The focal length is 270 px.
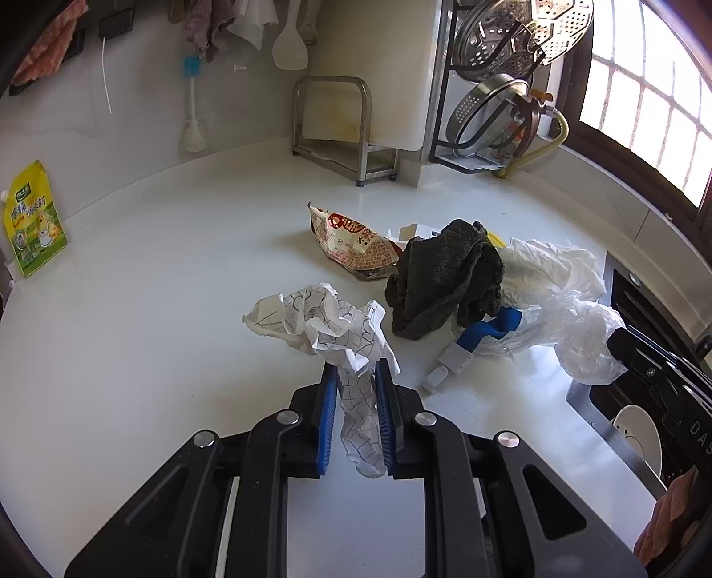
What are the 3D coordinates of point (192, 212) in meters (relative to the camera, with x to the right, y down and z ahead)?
(-0.228, -0.119, 0.319)

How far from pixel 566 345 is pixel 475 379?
72mm

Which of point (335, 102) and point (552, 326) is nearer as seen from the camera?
point (552, 326)

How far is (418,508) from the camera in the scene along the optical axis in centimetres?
11.5

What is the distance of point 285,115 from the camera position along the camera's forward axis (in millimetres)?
440

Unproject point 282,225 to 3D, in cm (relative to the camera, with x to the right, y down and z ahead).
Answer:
(-8.5, -8.3, 30.0)

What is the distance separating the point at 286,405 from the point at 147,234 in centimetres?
30.8

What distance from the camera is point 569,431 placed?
14.3cm

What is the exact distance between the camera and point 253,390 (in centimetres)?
16.1

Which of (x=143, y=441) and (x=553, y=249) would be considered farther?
(x=553, y=249)

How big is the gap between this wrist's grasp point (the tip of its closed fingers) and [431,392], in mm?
71

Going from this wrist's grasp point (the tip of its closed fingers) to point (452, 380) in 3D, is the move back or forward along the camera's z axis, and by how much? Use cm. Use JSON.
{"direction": "forward", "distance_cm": 4.7}

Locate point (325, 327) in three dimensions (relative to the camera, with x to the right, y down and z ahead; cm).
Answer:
(-1.2, 1.2, 10.6)

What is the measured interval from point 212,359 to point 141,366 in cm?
6.5

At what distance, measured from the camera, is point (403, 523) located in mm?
109

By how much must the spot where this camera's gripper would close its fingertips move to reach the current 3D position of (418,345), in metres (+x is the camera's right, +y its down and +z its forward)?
(0.046, 0.001, 0.066)

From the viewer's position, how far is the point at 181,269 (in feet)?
0.77

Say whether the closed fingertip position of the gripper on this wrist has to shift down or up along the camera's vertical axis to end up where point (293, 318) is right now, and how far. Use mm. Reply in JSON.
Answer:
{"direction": "up", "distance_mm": 26}

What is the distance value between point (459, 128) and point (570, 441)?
40.3 cm

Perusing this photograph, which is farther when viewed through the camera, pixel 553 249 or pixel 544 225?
pixel 544 225

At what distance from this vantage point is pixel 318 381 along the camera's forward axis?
0.17 metres

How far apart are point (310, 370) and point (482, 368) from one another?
0.12 meters

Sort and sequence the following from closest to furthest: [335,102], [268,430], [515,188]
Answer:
[268,430]
[335,102]
[515,188]

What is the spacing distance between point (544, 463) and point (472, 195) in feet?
1.52

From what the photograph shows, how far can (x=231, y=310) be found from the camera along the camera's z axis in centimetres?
20.5

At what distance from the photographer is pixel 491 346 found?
0.607 feet

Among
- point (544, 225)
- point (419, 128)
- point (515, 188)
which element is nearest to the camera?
point (419, 128)
